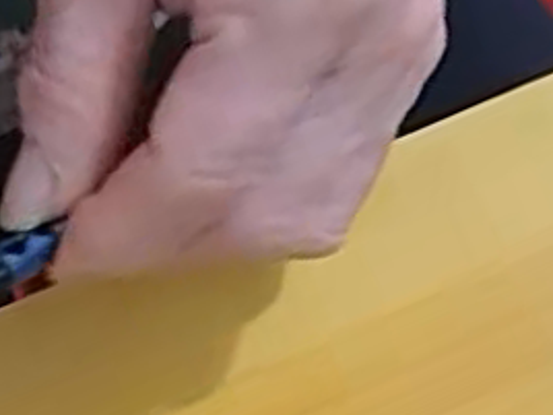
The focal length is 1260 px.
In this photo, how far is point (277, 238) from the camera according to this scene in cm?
22.8

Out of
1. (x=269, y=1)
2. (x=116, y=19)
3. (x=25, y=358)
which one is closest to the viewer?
(x=269, y=1)

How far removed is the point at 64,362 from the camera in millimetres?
287

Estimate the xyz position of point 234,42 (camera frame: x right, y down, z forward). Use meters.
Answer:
(-0.007, -0.027, 0.205)

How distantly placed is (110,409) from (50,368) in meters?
0.02

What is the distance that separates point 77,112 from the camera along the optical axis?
0.23 metres

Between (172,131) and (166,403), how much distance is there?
9.2cm

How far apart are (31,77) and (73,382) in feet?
0.27

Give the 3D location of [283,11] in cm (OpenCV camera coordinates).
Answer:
(0.1, -3.1, 20.2)

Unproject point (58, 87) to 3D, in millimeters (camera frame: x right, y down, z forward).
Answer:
(-39, -21, 228)

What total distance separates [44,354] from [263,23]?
0.382 ft

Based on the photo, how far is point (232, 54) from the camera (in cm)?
20.6

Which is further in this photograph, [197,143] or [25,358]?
[25,358]

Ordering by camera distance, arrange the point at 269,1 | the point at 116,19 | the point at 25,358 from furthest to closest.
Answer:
the point at 25,358, the point at 116,19, the point at 269,1

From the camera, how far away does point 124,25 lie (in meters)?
0.22

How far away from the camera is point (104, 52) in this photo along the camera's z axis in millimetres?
225

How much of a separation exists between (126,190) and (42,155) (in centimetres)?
2.4

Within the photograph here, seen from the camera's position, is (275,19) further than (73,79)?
No

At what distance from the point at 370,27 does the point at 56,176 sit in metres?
0.06

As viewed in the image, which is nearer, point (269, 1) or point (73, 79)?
point (269, 1)

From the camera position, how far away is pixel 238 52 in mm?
205

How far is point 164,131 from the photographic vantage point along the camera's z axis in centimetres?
21.3

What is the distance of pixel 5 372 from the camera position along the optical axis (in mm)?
285
